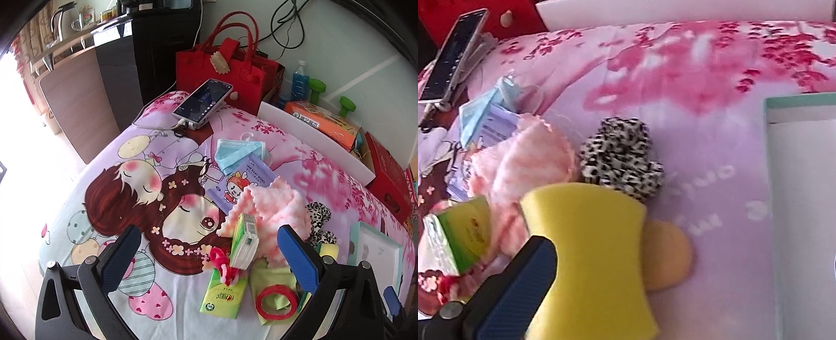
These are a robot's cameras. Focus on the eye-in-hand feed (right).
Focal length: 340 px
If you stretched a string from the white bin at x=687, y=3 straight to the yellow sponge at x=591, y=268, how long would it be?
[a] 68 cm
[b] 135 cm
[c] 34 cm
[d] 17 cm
c
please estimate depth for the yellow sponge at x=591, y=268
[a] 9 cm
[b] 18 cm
b
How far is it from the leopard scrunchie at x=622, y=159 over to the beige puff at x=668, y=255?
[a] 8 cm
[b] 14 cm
a
